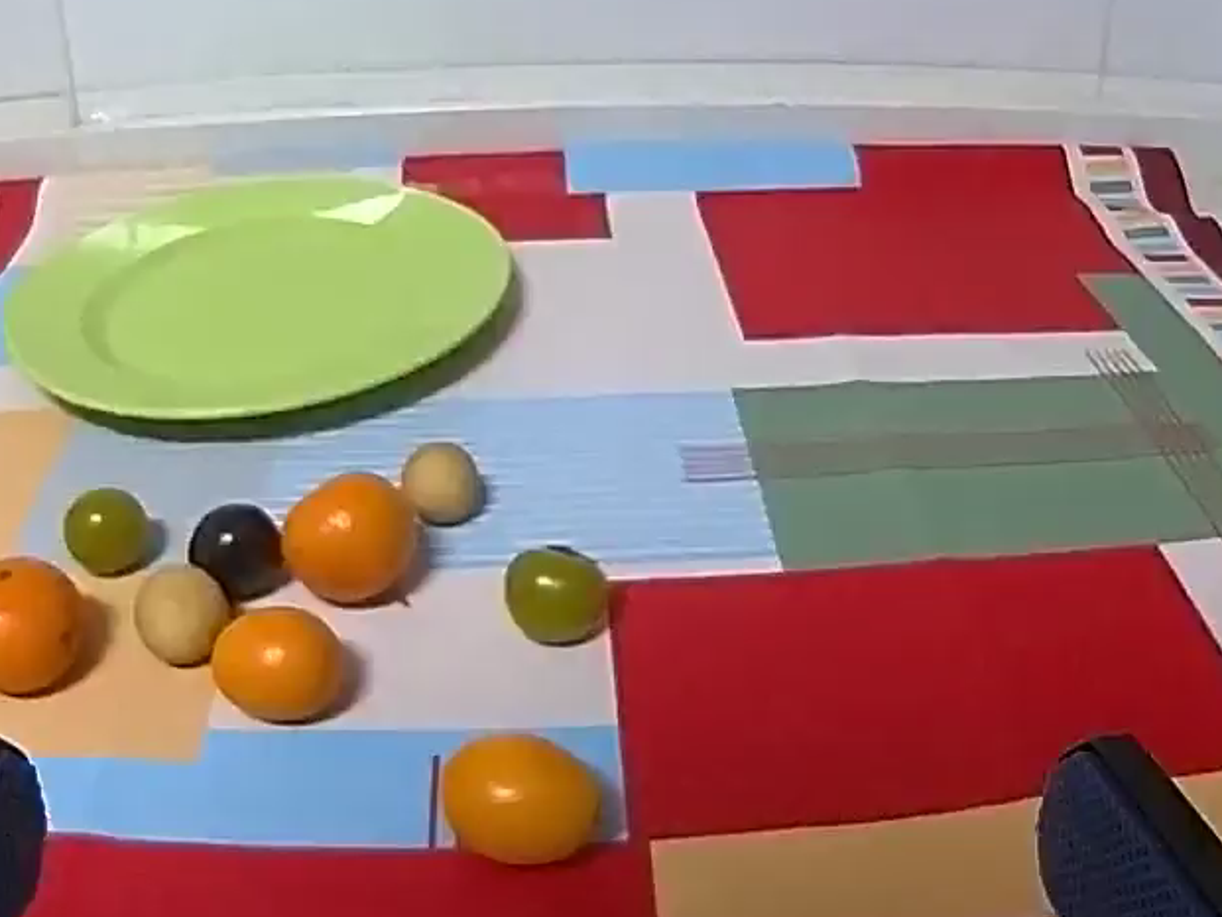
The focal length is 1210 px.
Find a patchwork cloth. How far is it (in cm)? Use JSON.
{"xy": [939, 662], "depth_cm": 33.0}
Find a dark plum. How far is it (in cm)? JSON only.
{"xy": [241, 548], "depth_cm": 34.8}
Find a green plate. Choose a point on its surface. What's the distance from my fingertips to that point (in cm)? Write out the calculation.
Where the fingertips would meet: at (552, 713), depth: about 12.9 cm
Green plate: at (260, 302), depth: about 52.2 cm
Forward = object depth - fingertip depth = 52.2 - 12.9 = 39.3 cm
Right of the fingertips: about -12.5 cm
Down from the fingertips: about -7.1 cm
Straight-line distance = sqrt(forward^2 + right^2 + down^2) = sqrt(39.3^2 + (-12.5)^2 + (-7.1)^2) = 41.8 cm
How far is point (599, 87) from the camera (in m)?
0.633
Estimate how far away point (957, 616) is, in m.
0.345
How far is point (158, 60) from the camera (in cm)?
62.5
